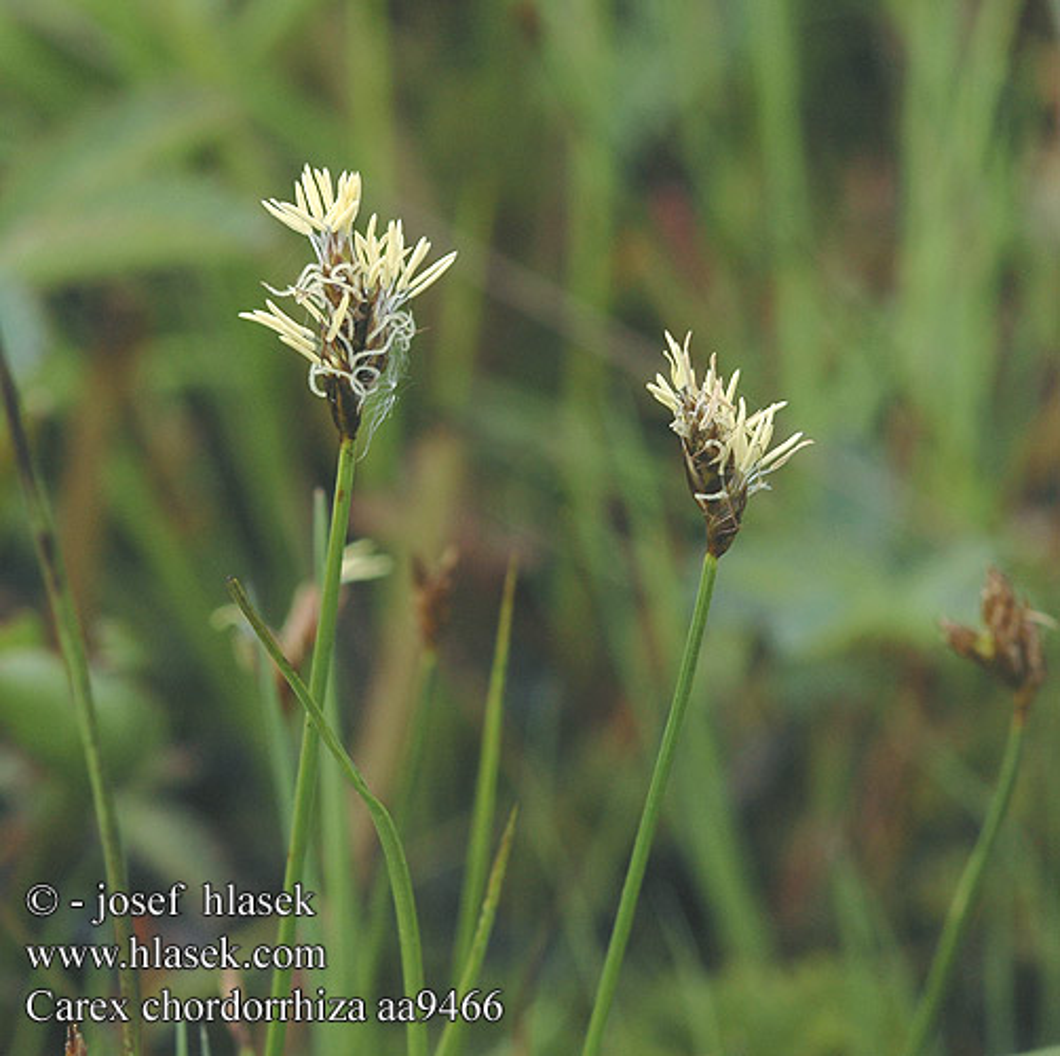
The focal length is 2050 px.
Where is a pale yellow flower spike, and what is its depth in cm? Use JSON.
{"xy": [721, 440], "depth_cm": 11.5}
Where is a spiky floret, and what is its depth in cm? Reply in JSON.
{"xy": [349, 296], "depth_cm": 11.2}
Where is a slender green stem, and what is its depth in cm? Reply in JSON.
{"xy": [486, 786], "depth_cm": 14.5}
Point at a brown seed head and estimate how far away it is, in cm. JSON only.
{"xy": [1004, 638], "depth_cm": 13.1}
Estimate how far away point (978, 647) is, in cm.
13.5
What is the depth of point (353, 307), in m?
0.112
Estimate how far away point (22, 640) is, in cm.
17.1
